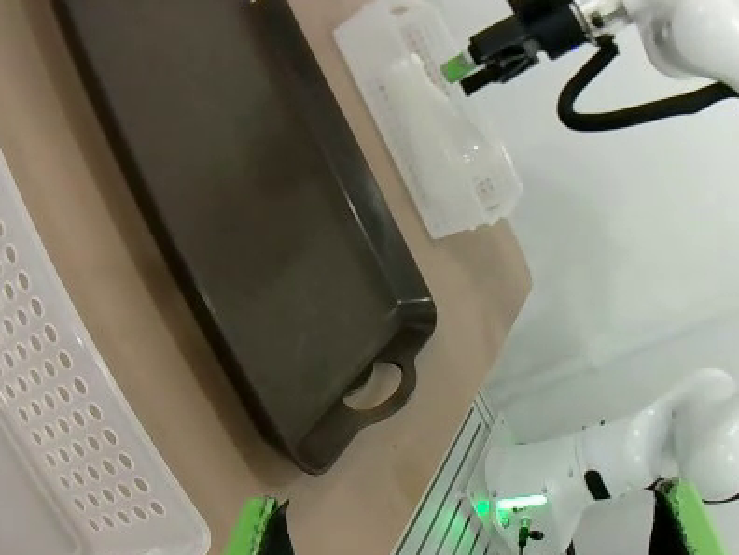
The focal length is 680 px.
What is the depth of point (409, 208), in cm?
74.8
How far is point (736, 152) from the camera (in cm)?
150.5
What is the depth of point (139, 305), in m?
0.37
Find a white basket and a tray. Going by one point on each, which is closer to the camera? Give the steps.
White basket: at (454, 165), depth ~ 74.1 cm
Tray: at (258, 197), depth ~ 50.1 cm
Compare the depths: 50.1 < 74.1
Closer to the camera: tray
